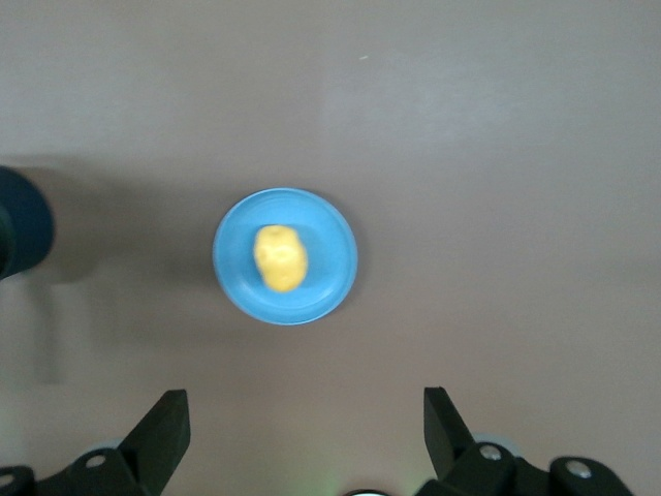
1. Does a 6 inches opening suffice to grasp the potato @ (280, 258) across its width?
Yes.
